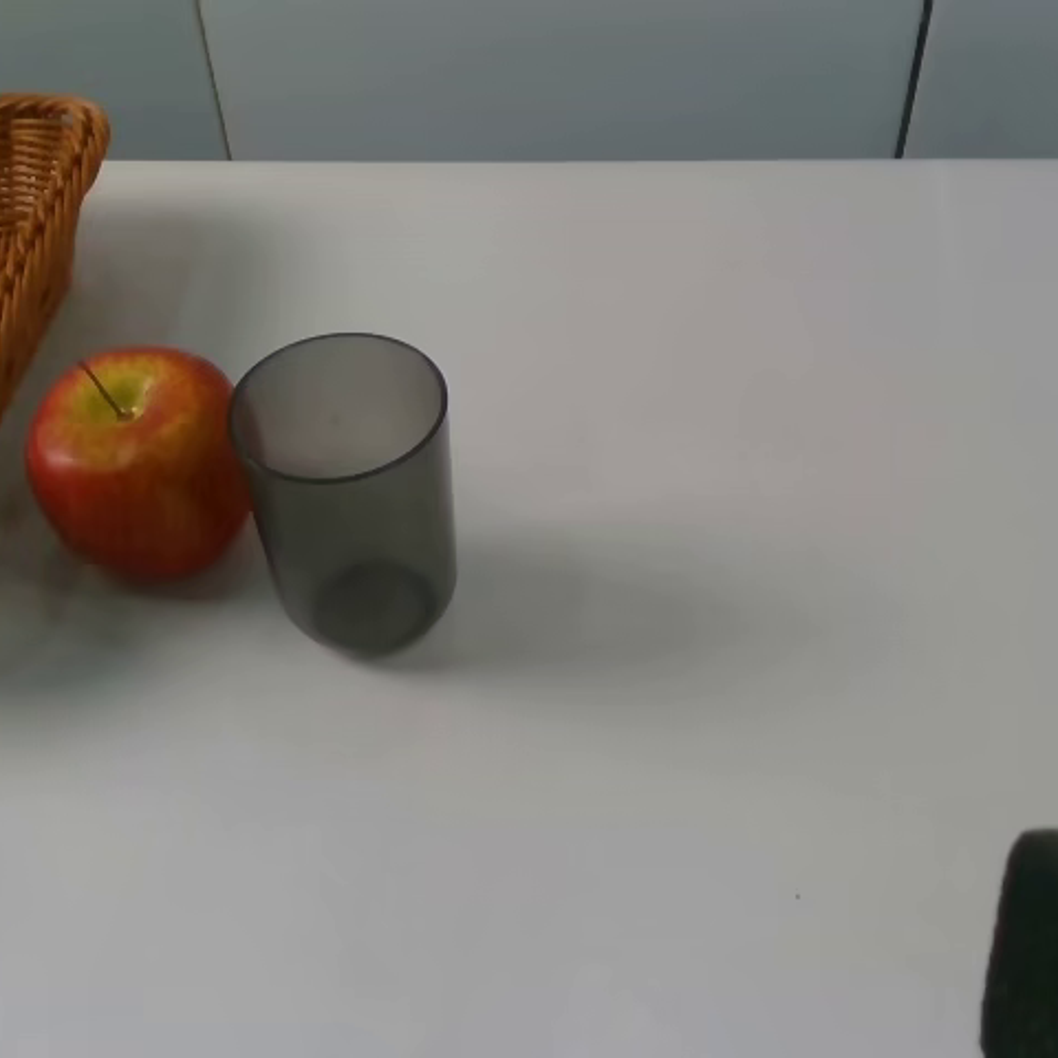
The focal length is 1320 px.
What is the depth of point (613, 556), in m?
0.480
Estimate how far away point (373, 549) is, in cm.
41.0
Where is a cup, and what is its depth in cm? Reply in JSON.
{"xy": [342, 492], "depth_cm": 38.7}
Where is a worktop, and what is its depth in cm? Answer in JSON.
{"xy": [779, 441], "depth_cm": 51.3}
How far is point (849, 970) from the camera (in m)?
0.371
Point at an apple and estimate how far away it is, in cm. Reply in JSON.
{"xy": [142, 461], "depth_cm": 44.1}
